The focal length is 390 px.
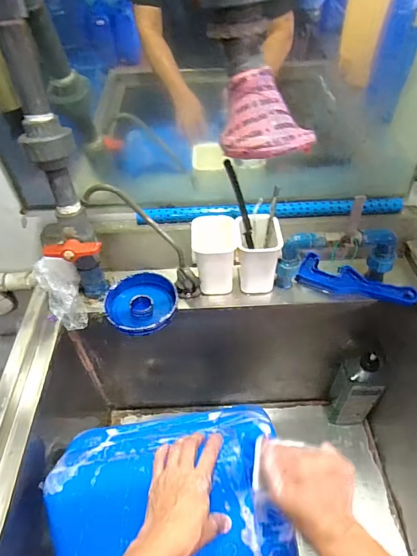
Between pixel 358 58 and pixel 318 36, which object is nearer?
pixel 358 58

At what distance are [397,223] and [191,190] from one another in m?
0.389

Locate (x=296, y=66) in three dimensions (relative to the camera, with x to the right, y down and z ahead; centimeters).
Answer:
(25.3, -61.0, 111.3)

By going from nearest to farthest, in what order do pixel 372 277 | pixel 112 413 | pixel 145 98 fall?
pixel 372 277 → pixel 112 413 → pixel 145 98

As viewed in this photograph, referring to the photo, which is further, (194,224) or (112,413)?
(112,413)

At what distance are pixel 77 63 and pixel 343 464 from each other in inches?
93.24

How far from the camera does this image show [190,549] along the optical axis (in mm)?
399

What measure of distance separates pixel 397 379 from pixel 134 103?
1.017 meters

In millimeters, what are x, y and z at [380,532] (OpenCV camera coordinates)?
(330, 491, 743)

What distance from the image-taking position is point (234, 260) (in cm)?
63.7

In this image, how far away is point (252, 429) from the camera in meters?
0.539

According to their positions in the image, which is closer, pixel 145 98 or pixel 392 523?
pixel 392 523

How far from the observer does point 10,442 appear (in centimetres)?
51.6

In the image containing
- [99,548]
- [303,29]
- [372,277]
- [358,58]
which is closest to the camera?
[99,548]

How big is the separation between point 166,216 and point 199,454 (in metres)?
0.407

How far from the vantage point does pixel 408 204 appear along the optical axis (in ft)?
2.365

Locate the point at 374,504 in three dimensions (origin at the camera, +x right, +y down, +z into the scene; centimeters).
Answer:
(33.4, 45.7, 77.6)

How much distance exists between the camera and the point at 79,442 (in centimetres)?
58.0

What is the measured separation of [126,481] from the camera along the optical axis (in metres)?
0.489

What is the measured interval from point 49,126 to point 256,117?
37.2 centimetres

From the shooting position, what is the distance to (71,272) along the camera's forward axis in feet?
2.137

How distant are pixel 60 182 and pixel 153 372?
1.930 ft

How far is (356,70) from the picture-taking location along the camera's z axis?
5.182ft
